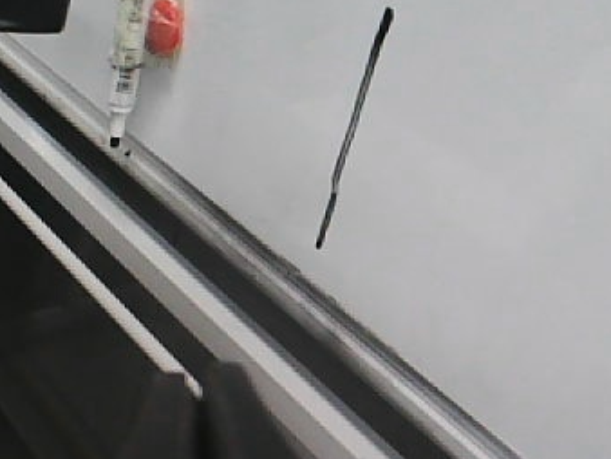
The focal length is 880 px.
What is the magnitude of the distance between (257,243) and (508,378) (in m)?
0.136

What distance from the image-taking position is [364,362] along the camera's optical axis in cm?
37.3

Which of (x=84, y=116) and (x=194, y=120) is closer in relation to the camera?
(x=194, y=120)

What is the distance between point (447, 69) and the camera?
320 millimetres

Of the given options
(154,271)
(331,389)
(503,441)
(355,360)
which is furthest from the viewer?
(154,271)

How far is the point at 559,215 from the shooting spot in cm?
30.3

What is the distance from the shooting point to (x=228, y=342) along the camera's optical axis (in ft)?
1.432

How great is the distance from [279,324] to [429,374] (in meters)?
0.084

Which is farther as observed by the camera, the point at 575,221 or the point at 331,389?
the point at 331,389

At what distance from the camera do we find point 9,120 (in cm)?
55.3

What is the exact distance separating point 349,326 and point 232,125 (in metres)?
0.106

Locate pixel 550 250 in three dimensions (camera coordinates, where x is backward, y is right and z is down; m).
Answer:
(-0.307, 0.081, 0.007)

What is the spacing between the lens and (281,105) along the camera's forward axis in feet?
1.251

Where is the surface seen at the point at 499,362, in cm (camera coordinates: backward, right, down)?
(-33.0, 6.9, 4.7)

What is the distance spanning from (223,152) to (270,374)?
107 mm

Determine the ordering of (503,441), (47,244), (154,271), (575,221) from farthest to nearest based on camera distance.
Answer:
(47,244) → (154,271) → (503,441) → (575,221)

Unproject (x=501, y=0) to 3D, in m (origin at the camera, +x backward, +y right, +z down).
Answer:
(-0.301, 0.064, -0.076)

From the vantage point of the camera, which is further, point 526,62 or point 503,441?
point 503,441

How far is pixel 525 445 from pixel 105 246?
26.3 centimetres

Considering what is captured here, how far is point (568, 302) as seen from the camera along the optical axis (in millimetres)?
306

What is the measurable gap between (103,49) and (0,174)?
0.577ft

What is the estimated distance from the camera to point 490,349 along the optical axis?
1.087ft

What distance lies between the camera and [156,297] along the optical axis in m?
0.481
